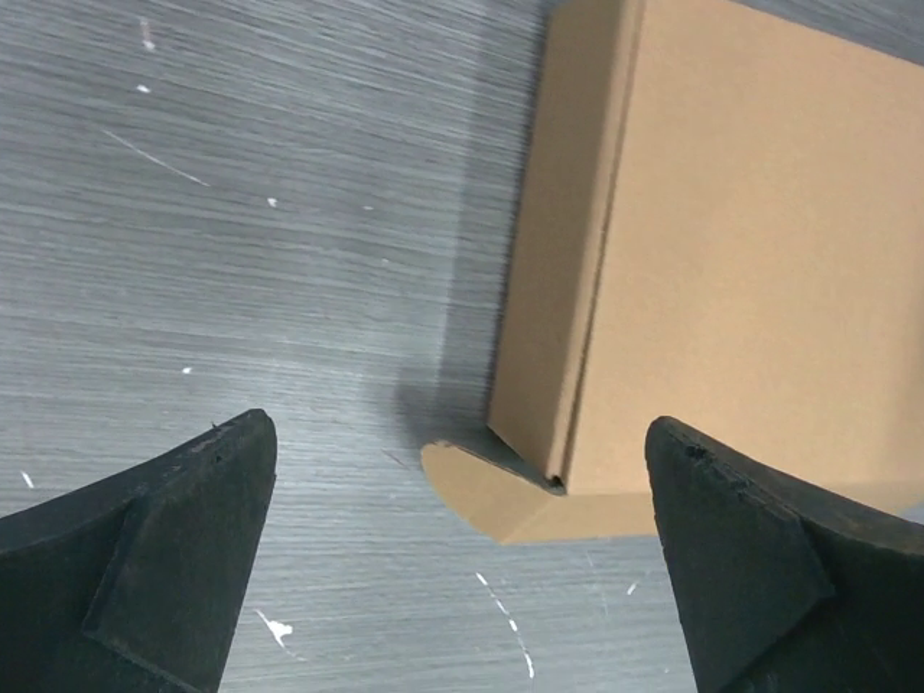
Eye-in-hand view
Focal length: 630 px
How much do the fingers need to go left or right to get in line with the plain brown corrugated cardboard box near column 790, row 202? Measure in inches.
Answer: Right: 5.1 in.
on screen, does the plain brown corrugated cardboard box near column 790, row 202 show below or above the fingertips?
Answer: Above.
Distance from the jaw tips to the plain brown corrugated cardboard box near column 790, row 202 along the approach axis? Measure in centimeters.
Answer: 12.0 cm.
